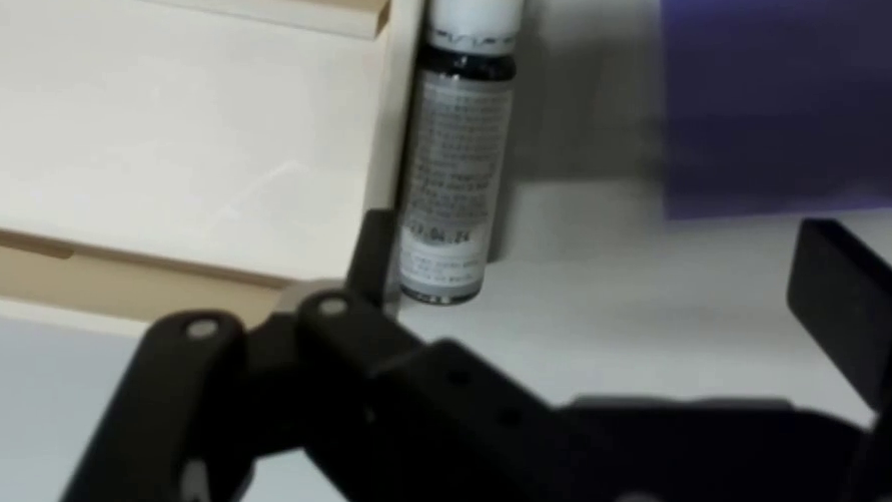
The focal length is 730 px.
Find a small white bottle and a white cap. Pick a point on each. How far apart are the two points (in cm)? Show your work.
Small white bottle: at (461, 117), depth ≈ 16.8 cm
White cap: at (479, 7), depth ≈ 16.2 cm
Difference in the image plane ≈ 2.4 cm
Depth difference = 16.8 - 16.2 = 0.6 cm
Distance = sqrt(difference in the image plane^2 + depth difference^2) = sqrt(2.4^2 + 0.6^2) = 2.5 cm
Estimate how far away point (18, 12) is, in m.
0.184
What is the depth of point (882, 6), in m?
0.176
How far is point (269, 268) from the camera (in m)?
0.205
